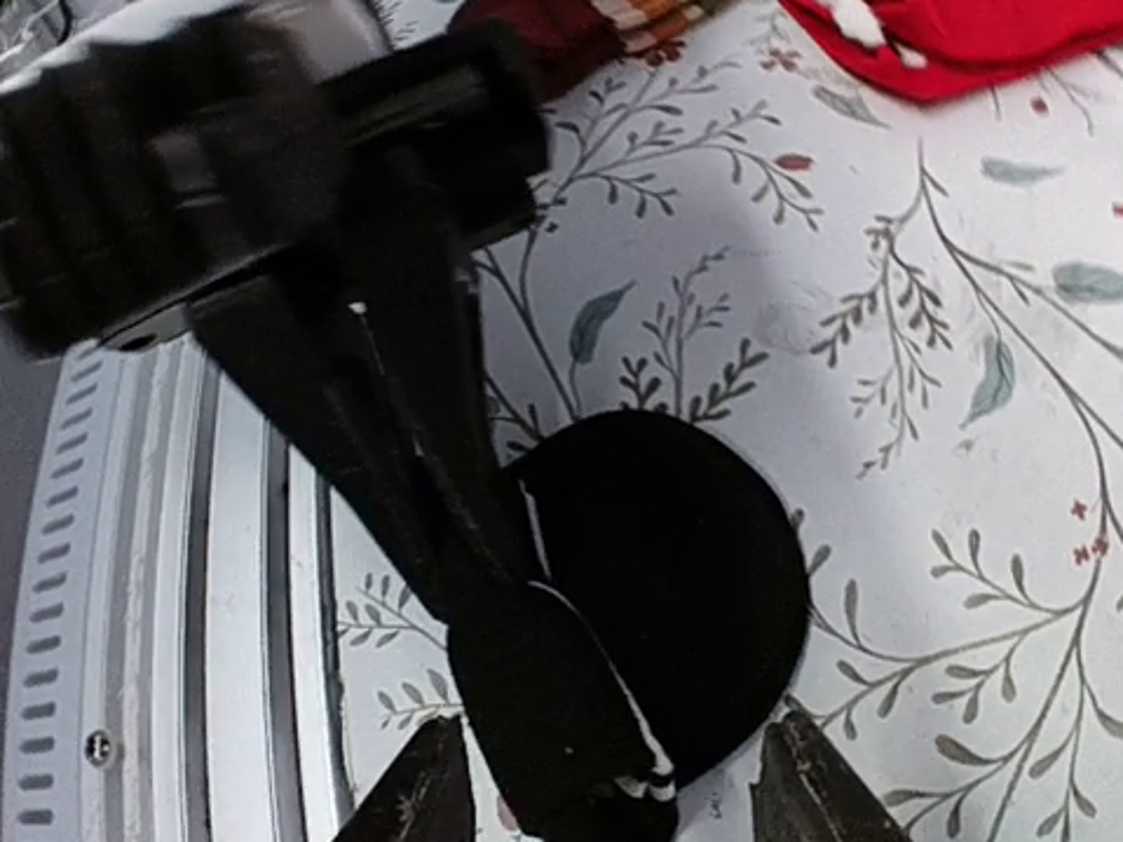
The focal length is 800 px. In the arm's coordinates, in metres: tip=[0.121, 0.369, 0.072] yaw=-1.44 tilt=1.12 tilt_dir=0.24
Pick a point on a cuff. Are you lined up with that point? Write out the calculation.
Cuff: at (636, 747)
Going straight down, the gripper lands at: (678, 787)
Gap right in the image ≈ -0.006 m
Gap up in the image ≈ 0.007 m
Image right, in the arm's axes = (cos(yaw), sin(yaw)) = (cos(-1.44), sin(-1.44)) = (0.130, -0.991)
Image up, in the arm's axes = (-sin(yaw), cos(yaw)) = (0.991, 0.130)
Move = gap right × image right + gap up × image up = -0.006 × (0.130, -0.991) + 0.007 × (0.991, 0.130) = (0.006, 0.007) m
Goal = tip + move = (0.121, 0.369) + (0.006, 0.007) = (0.127, 0.376) m
Distance to move = √(0.006² + 0.007²) = 0.009 m
Lined up (within 0.02 m)? 0.009 < 0.02, so yes
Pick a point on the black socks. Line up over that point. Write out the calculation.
Black socks: at (671, 571)
Going straight down, the gripper lands at: (678, 787)
Gap right in the image ≈ 0.001 m
Gap up in the image ≈ 0.045 m
Image right, in the arm's axes = (cos(yaw), sin(yaw)) = (cos(-1.44), sin(-1.44)) = (0.130, -0.991)
Image up, in the arm's axes = (-sin(yaw), cos(yaw)) = (0.991, 0.130)
Move = gap right × image right + gap up × image up = 0.001 × (0.130, -0.991) + 0.045 × (0.991, 0.130) = (0.045, 0.005) m
Goal = tip + move = (0.121, 0.369) + (0.045, 0.005) = (0.166, 0.374) m
Distance to move = √(0.045² + 0.005²) = 0.045 m
Lined up to begin with (within 0.02 m)? 0.045 ≥ 0.02, so no
